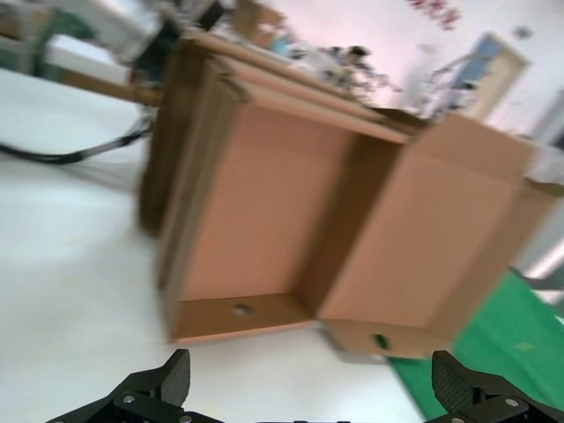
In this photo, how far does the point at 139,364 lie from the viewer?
0.992 feet

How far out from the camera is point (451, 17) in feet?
17.82

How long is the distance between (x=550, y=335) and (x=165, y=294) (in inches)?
29.25

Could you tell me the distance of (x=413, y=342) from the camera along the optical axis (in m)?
0.47

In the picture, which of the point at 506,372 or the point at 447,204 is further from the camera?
the point at 506,372

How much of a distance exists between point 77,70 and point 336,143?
1612 mm

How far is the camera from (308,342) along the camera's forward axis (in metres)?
0.41

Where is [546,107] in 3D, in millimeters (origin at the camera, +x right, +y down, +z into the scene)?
(4539, -1823, 5891)

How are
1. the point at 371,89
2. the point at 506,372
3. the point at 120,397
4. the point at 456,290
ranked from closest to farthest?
the point at 120,397 → the point at 456,290 → the point at 506,372 → the point at 371,89

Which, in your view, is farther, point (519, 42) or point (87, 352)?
point (519, 42)

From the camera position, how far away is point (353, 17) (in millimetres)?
5088

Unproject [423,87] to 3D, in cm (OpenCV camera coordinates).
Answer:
(243.5, -219.7, 599.0)

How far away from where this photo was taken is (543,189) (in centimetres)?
40.0

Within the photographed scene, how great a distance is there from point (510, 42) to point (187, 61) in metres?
7.00

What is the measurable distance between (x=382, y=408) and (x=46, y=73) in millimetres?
1853

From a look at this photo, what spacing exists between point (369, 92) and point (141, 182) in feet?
17.07

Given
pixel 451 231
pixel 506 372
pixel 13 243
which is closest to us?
pixel 13 243

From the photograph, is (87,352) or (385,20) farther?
(385,20)

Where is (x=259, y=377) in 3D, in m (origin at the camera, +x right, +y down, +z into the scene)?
(-0.024, 0.163, 0.341)

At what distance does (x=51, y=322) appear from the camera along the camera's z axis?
0.973 ft

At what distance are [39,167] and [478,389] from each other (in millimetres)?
532

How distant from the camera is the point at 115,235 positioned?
0.42 meters

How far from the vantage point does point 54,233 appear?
376 millimetres
